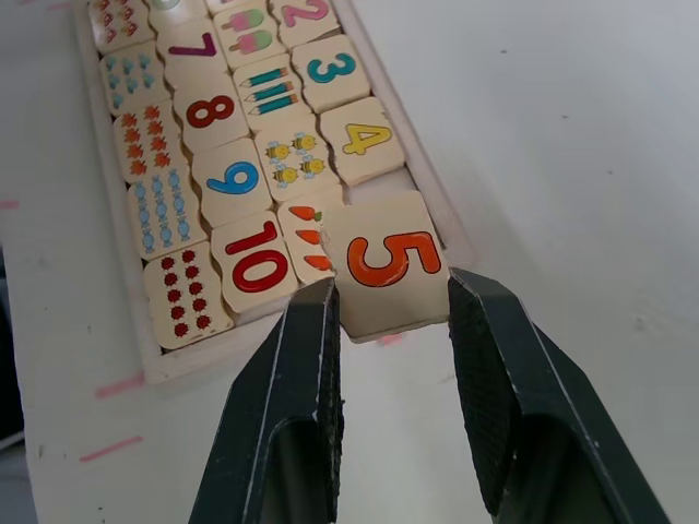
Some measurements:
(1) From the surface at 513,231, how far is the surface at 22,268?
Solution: 20.0 centimeters
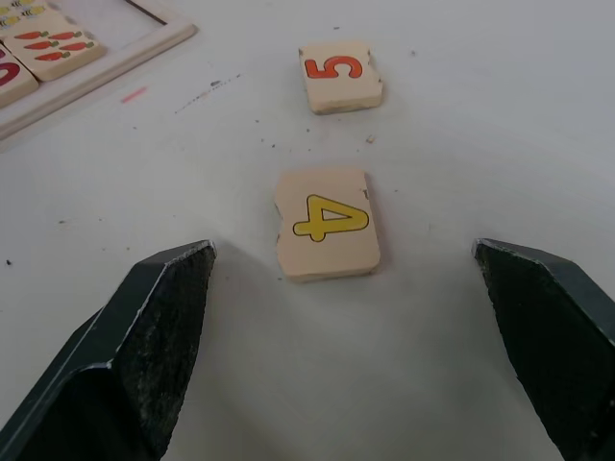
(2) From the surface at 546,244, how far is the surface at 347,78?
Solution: 8.6 centimeters
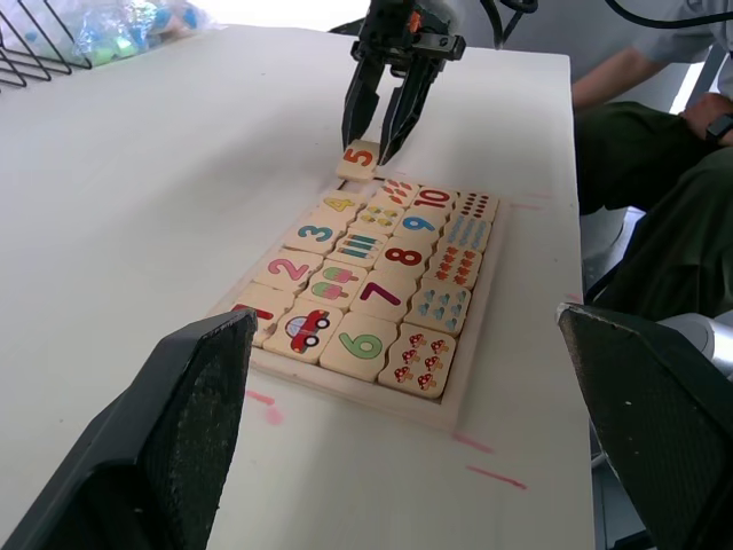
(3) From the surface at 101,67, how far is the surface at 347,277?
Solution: 53.1 centimeters
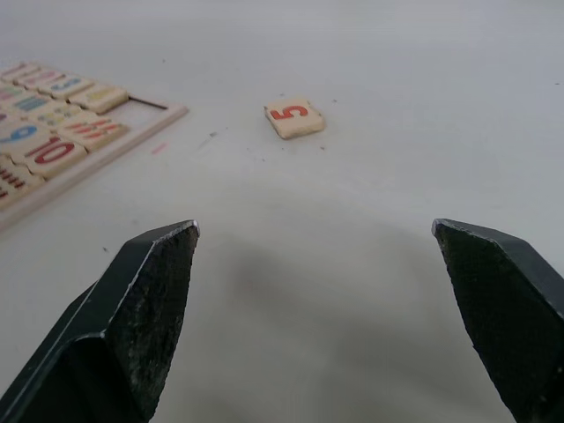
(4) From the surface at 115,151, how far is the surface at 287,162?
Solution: 9.7 centimeters
